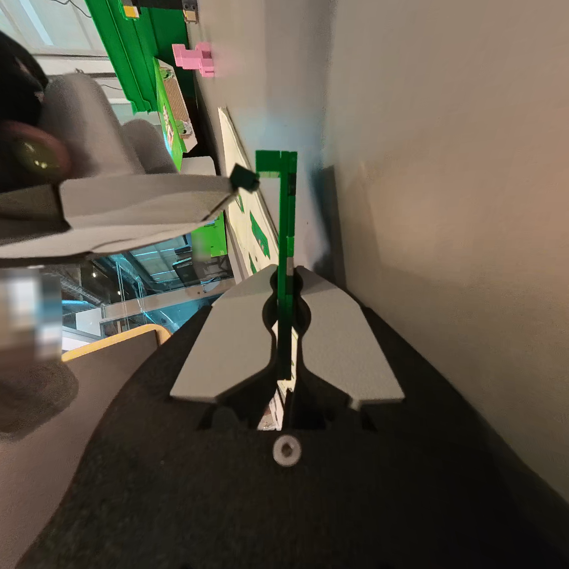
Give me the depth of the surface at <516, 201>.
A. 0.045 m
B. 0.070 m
A
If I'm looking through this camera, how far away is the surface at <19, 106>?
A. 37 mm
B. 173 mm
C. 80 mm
C
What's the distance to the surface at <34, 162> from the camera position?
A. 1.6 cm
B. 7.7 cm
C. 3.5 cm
B
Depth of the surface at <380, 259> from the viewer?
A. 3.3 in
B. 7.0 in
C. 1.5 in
A
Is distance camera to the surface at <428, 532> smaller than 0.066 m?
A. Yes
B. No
A
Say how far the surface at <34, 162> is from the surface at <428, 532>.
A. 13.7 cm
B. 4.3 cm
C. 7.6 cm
A
